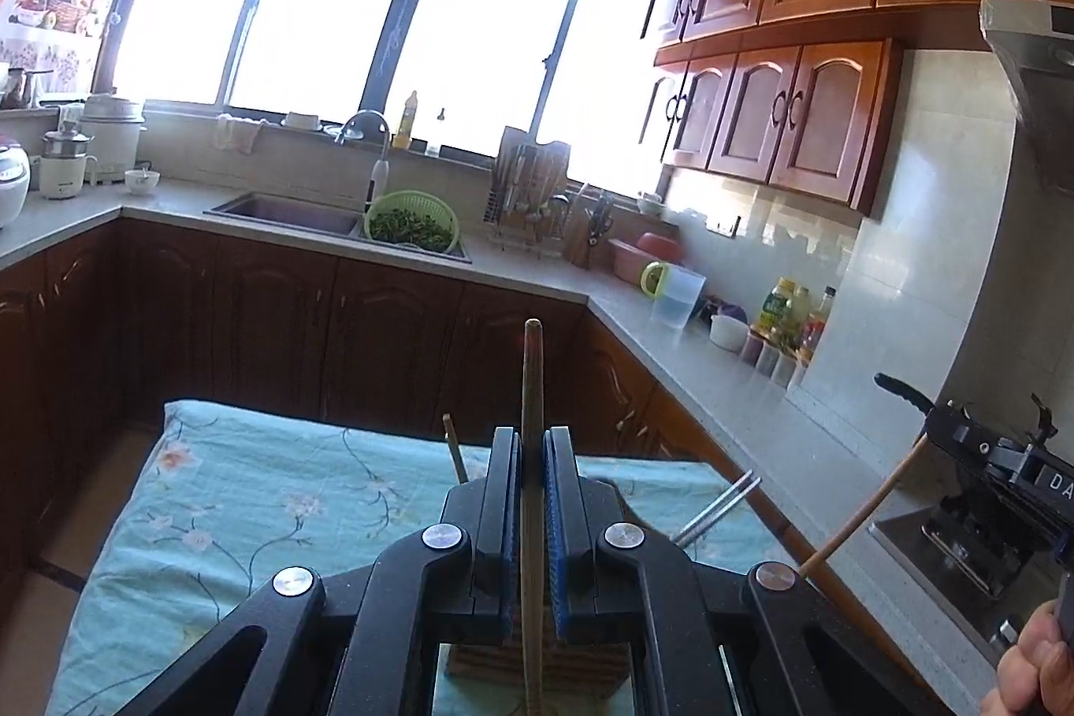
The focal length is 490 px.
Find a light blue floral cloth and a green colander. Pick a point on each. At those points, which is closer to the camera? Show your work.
Light blue floral cloth: pixel (247, 504), depth: about 39.2 cm
Green colander: pixel (410, 224), depth: about 146.9 cm
Compare the depths: 39.2 < 146.9
Closer: light blue floral cloth
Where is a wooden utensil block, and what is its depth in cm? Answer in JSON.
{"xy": [585, 669], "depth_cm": 29.2}
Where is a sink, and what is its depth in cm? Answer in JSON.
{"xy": [288, 208], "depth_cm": 146.3}
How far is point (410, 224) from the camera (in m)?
1.469
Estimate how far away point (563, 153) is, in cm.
170.2
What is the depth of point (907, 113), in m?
0.741
